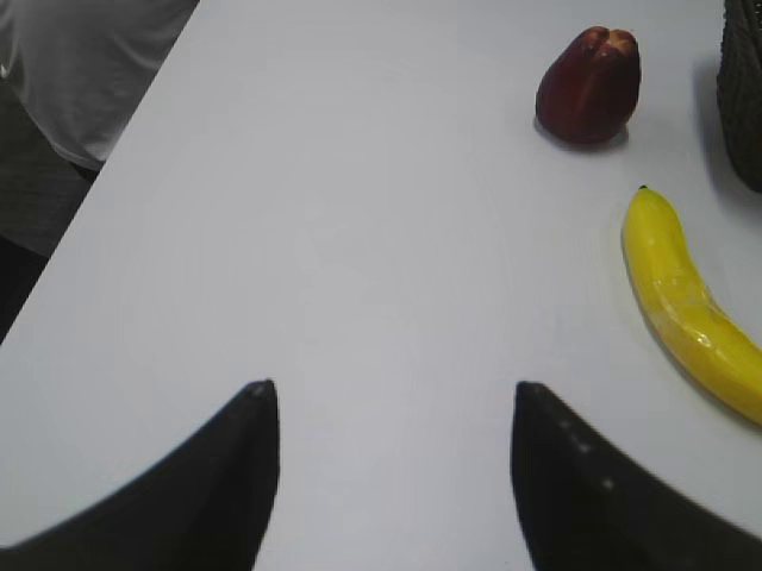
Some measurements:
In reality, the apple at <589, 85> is 6.2 cm wide.
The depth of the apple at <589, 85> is 38.7 cm.
